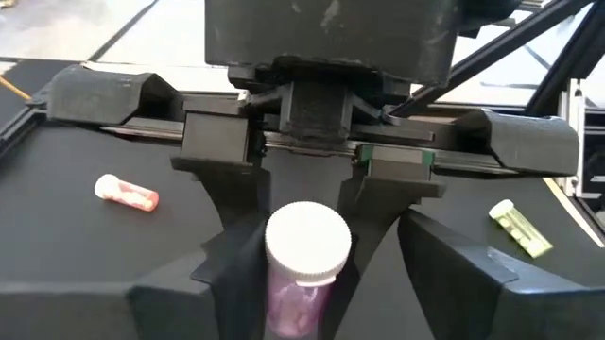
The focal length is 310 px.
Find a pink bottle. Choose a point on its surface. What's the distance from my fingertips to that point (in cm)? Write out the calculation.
Where the fingertips would meet: pixel (333, 226), depth ≈ 11.0 cm
Pink bottle: pixel (307, 234), depth ≈ 9.0 cm
Ahead = object depth − fingertip depth = 9.0 − 11.0 = -2.0 cm
Right of the fingertips ≈ -0.9 cm
Down from the fingertips ≈ -0.1 cm
Distance = √(ahead² + right² + down²) = √((-2.0)² + (-0.9)² + (-0.1)²) = 2.2 cm
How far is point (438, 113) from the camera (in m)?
0.475
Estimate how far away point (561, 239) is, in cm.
33.9
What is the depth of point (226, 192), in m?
0.113
